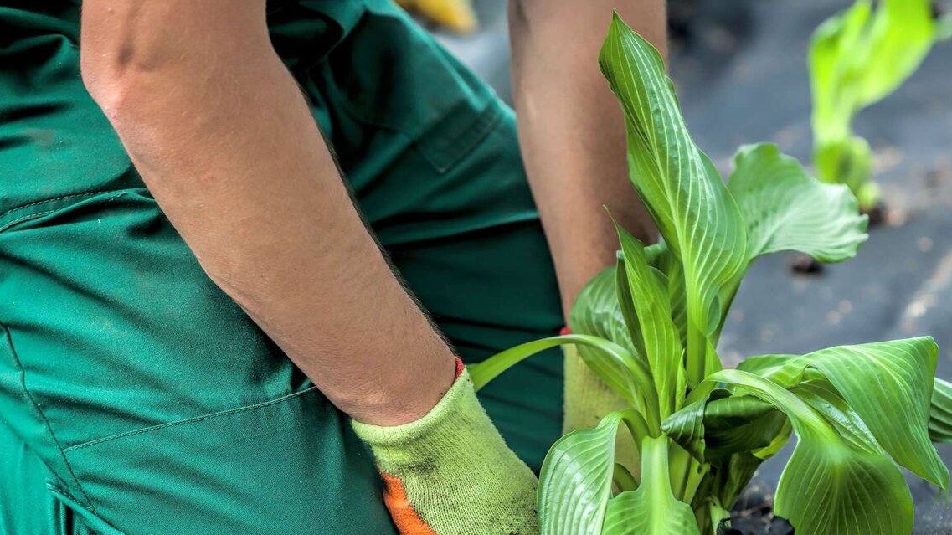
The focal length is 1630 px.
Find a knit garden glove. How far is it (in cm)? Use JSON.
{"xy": [463, 511], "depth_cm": 94.5}
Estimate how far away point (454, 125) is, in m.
1.140
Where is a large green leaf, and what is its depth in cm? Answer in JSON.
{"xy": [675, 182], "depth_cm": 91.3}
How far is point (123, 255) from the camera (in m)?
0.938
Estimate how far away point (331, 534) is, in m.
0.931
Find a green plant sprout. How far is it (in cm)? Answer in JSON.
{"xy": [713, 424], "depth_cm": 92.4}
